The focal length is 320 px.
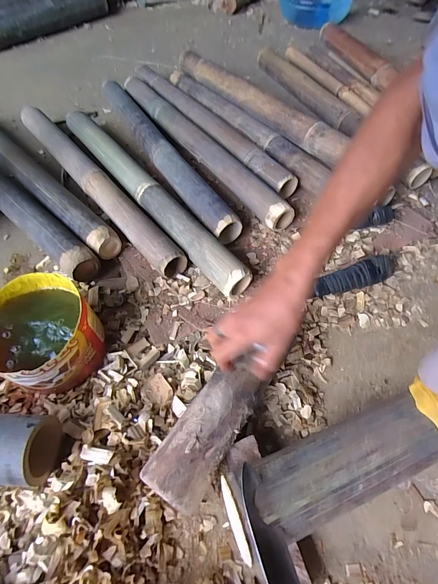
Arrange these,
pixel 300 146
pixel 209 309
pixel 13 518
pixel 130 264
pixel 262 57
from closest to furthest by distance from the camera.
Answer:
1. pixel 13 518
2. pixel 209 309
3. pixel 130 264
4. pixel 300 146
5. pixel 262 57

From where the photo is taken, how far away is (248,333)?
341 mm

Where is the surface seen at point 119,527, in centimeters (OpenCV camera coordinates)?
(-10.9, 26.0, 35.0)

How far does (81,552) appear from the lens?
0.327 m

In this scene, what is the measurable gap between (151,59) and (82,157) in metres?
0.678

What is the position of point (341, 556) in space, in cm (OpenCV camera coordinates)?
(14.2, 30.7, 36.8)

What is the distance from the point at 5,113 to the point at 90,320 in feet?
2.702

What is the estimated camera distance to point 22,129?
854 millimetres

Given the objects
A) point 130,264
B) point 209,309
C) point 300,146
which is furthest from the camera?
point 300,146

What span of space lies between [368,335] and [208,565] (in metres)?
0.380

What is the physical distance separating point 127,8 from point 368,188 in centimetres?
162.1

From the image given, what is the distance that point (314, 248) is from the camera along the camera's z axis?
32.1cm

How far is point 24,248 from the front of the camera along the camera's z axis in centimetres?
62.4

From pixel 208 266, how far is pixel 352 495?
1.156ft

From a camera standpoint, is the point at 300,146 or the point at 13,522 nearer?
the point at 13,522

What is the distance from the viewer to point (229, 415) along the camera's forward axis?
38.2 cm

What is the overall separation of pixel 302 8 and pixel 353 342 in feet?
4.127

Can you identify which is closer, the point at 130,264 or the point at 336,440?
the point at 336,440

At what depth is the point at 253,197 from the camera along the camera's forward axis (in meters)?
0.609

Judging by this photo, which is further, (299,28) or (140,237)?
(299,28)

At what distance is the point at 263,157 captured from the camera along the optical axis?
0.664 m

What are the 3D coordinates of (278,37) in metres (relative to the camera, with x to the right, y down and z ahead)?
(0.209, -0.901, 1.124)

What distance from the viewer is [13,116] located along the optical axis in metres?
0.888
